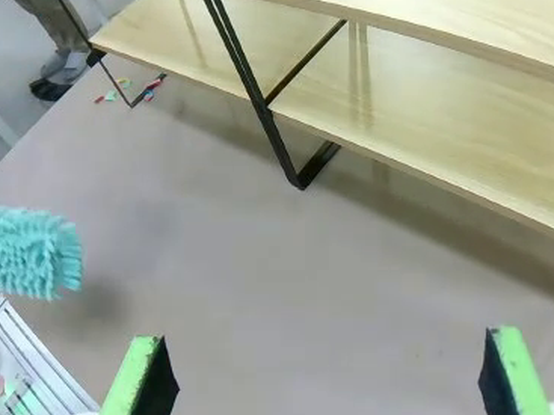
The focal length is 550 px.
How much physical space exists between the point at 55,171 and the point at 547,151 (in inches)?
31.78

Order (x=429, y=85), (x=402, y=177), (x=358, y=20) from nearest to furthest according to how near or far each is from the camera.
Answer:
(x=358, y=20) < (x=429, y=85) < (x=402, y=177)

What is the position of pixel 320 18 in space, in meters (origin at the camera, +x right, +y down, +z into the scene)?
(0.057, -0.252, 0.697)

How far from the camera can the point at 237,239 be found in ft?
2.412

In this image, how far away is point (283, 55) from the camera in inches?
26.54

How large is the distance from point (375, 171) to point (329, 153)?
75 millimetres

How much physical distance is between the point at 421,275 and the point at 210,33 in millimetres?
441

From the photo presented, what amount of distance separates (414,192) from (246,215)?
230 millimetres

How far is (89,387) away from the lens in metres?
0.671

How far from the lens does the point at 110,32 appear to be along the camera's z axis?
0.844 m

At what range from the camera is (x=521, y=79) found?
0.545 m

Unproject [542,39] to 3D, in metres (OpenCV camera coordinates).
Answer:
(0.177, -0.113, 0.324)

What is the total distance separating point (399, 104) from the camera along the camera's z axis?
57.3 centimetres

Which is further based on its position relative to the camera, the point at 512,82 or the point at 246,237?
the point at 246,237

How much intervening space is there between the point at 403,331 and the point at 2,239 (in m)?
0.485

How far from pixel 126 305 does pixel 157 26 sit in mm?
426

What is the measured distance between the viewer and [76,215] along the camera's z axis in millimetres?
858

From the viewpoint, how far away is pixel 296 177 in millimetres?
734

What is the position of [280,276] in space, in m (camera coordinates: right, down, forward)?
(0.003, 0.087, 0.682)

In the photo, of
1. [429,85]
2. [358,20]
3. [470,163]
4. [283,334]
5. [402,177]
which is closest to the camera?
[358,20]

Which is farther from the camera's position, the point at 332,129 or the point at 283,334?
the point at 283,334

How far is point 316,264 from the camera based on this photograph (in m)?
0.677
